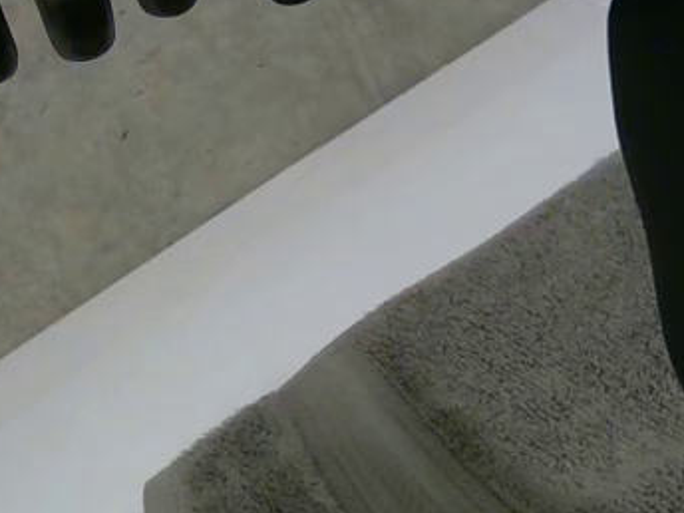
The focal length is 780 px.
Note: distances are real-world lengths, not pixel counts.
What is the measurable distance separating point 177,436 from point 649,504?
228mm

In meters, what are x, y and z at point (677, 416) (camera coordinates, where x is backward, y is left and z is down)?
(-0.226, -0.097, 0.047)

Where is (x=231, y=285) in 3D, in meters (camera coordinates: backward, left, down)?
(-0.506, 0.072, 0.019)

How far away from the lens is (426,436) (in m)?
0.265

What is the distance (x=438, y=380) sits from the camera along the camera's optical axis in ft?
0.955

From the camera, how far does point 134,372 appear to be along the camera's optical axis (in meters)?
0.462

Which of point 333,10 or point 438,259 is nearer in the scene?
point 438,259

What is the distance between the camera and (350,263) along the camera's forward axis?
0.436m

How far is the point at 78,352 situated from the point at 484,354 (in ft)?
1.187

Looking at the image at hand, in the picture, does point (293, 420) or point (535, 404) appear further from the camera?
point (293, 420)

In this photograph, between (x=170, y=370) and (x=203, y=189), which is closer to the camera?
(x=170, y=370)

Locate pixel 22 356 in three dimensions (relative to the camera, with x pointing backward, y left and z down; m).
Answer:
(-0.626, 0.260, 0.082)

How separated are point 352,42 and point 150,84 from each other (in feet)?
0.595

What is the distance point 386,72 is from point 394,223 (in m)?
0.302

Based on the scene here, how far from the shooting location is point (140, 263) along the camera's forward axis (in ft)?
2.228

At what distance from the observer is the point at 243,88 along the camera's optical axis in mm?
678

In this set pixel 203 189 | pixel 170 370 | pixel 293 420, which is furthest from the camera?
pixel 203 189

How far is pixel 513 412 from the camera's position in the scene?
258 millimetres

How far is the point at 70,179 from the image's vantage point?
2.128 feet

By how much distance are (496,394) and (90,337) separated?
1.270 ft

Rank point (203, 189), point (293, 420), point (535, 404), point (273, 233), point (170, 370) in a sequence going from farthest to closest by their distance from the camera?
point (203, 189) → point (273, 233) → point (170, 370) → point (293, 420) → point (535, 404)

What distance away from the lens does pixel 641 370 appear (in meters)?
0.249

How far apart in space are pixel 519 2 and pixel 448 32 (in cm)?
7.7
